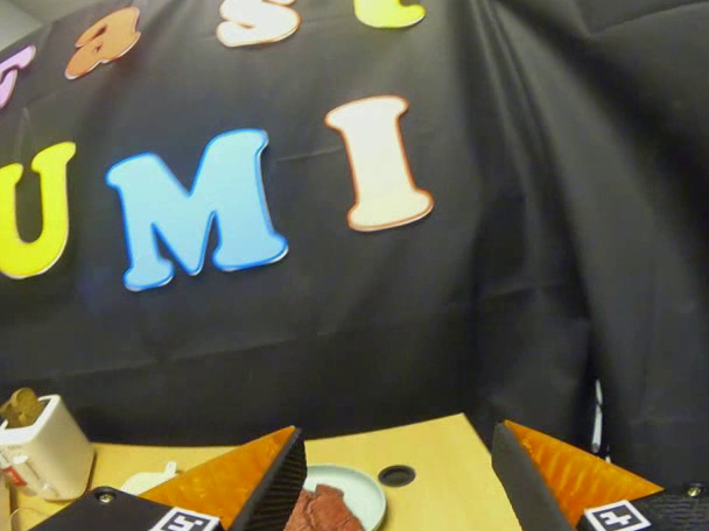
> Depth reading at pixel (549, 427)?
[A] 624 mm [B] 233 mm [C] 381 mm
[A]
> Which is nearest the camera out of pixel (693, 311) and pixel (498, 120)?
[A] pixel (498, 120) [B] pixel (693, 311)
[B]
> What distance is pixel (533, 25) from the camera at?
[A] 1032 mm [B] 1816 mm [C] 3196 mm [D] 586 mm
[D]
> Please report the distance between the lens and pixel (173, 164).
[A] 692 mm [B] 1174 mm
[A]
> Does pixel (290, 1) fall at a range of less than 2000 mm from the camera?
[A] No [B] Yes
[B]
> Distance of pixel (107, 227) from camera < 1200 mm?
[A] No [B] Yes
[B]
> If I drew a straight line from pixel (549, 427) to pixel (533, 25), how long would it be?
[A] 2065 mm [B] 969 mm [C] 455 mm
[B]
